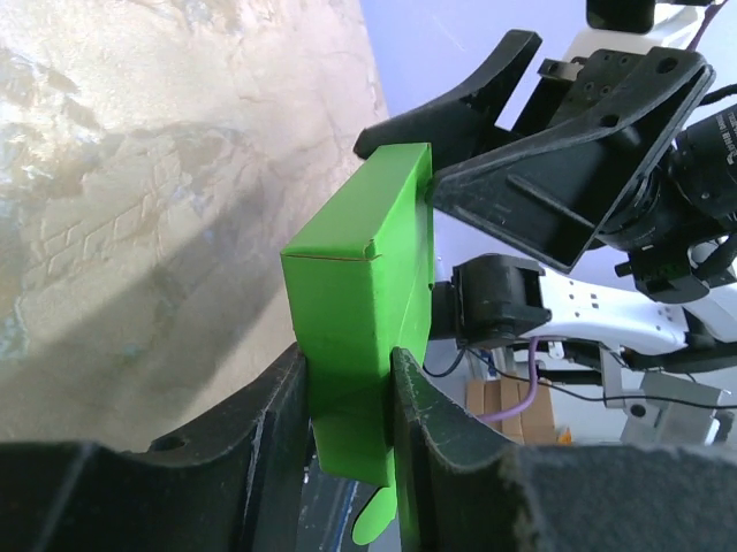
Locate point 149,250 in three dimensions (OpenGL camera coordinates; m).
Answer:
(-0.099, 0.013, -0.195)

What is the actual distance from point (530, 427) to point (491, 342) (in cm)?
39.5

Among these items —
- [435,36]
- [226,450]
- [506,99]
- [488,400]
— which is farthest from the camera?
[488,400]

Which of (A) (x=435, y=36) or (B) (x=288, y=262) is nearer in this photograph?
(B) (x=288, y=262)

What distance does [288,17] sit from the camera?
0.355 meters

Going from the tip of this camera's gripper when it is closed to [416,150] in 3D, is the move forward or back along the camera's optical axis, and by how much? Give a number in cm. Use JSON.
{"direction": "forward", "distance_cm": 5.0}

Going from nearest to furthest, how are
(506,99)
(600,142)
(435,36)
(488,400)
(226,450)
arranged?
1. (226,450)
2. (600,142)
3. (506,99)
4. (435,36)
5. (488,400)

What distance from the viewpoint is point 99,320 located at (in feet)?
0.554

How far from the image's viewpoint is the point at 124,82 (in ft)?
0.635

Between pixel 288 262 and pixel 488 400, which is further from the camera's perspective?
pixel 488 400

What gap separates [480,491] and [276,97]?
33.2cm

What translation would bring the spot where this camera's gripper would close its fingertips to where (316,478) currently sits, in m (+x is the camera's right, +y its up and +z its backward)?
(-0.032, -0.109, -0.151)

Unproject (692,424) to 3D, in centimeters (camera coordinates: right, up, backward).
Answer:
(44.2, -20.3, -61.9)

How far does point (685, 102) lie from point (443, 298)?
0.292 metres

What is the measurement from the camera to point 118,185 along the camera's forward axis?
184mm

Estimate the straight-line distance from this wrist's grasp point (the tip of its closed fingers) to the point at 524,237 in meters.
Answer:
0.100

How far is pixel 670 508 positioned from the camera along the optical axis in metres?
0.030

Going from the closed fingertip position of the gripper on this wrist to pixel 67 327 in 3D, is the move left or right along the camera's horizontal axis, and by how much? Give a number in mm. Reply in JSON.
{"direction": "left", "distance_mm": 101}

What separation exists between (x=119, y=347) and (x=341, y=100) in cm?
34.8

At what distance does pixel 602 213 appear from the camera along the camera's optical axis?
195 mm

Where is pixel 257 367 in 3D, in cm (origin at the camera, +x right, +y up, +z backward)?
(-6.9, -5.1, -26.0)

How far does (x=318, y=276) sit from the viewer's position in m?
0.112

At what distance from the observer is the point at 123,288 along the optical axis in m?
0.181

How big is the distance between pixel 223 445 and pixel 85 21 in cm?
19.4

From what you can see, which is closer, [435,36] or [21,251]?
[21,251]

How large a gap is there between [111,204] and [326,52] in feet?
1.032

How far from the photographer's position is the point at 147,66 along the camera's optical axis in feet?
0.683
